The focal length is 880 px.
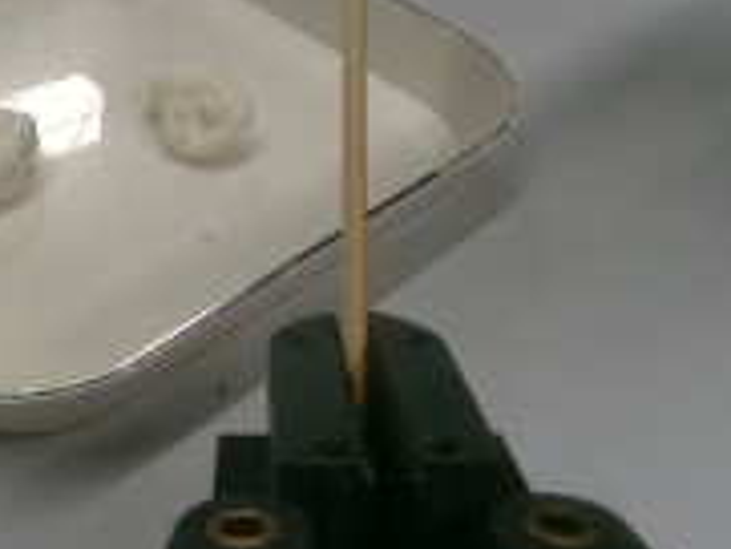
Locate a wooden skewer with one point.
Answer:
(357, 98)

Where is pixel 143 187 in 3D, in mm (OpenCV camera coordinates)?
(-47, -18, 182)

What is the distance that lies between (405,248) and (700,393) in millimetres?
62

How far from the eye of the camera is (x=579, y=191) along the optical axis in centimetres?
21.0

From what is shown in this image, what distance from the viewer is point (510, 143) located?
0.220 m

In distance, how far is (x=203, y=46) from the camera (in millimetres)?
224

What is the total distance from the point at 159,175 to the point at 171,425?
2.52 inches

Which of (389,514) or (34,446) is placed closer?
(389,514)

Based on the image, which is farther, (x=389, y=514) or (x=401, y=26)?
(x=401, y=26)

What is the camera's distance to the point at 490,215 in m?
0.198

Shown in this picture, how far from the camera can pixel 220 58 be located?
0.727 ft

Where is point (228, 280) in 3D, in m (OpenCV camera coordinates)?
(-0.027, 0.001, 0.167)

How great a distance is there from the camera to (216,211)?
0.591 feet

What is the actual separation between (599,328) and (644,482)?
0.035 m

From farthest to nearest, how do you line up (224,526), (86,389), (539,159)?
(539,159) > (86,389) > (224,526)

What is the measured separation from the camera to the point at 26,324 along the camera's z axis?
0.492 feet

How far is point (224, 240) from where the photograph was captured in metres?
0.175

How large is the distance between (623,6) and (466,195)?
0.384 ft
